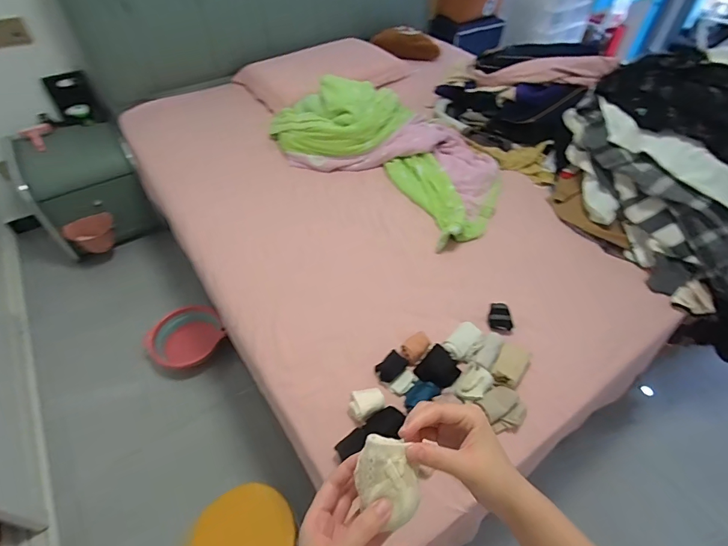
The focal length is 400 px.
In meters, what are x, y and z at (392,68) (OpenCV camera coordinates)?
(0.140, -1.005, 1.946)

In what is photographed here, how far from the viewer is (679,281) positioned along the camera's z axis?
109.7 centimetres

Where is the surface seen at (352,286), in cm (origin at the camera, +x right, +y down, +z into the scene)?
(-3.1, 3.8, 110.2)

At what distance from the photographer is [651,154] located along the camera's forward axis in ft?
3.645

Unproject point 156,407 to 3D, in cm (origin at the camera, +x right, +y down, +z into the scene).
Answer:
(-76.4, 49.6, 146.0)

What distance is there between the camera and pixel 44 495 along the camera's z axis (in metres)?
1.276

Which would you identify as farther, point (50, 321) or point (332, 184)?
point (50, 321)

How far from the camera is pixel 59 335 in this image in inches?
71.67

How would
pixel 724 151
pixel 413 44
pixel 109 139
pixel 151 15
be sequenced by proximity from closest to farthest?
pixel 724 151
pixel 151 15
pixel 109 139
pixel 413 44

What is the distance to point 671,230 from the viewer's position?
3.474 ft

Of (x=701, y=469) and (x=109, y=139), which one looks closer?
(x=701, y=469)

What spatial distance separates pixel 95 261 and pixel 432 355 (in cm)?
180.4

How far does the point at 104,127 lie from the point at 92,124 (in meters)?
0.079

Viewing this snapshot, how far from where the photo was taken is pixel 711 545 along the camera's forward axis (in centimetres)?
126.2

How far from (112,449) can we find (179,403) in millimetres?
242

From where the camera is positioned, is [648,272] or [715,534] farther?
[715,534]

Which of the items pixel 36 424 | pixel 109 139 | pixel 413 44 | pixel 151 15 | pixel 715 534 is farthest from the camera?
pixel 413 44

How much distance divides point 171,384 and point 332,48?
1.683 metres

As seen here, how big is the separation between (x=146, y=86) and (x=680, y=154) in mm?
2021

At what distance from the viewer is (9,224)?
2.042 meters

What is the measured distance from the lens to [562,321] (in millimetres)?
1156

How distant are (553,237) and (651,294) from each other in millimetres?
301

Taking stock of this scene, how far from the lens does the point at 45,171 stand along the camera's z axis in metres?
1.641
